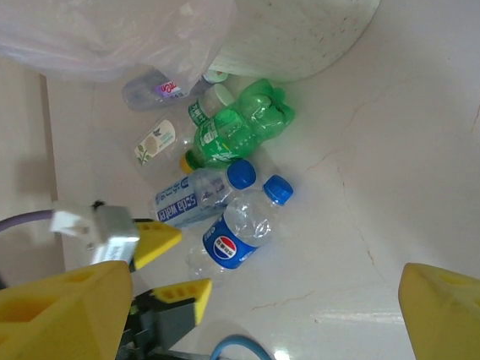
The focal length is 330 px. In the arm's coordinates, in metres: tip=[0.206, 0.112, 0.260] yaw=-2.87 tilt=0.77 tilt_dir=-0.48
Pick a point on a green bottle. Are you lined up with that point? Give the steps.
Green bottle: at (237, 130)
Spot straight below the gripper: (426, 205)
Offset right in the picture ~ -0.172 m
Offset up in the picture ~ 0.072 m
Picture right, in the arm's axes = (cos(yaw), sin(yaw)) = (cos(-2.87), sin(-2.87)) = (-0.963, -0.268)
Picture up, in the arm's axes = (-sin(yaw), cos(yaw)) = (0.268, -0.963)
Move = offset right * picture right + offset up * picture up = -0.172 * (-0.963, -0.268) + 0.072 * (0.268, -0.963) = (0.185, -0.023) m
Target = tip + move = (0.206, 0.112) + (0.185, -0.023) = (0.391, 0.089) m
Distance to move = sqrt(0.185**2 + (-0.023)**2) = 0.186 m
Lined up (within 0.02 m)? 0.186 >= 0.02, so no
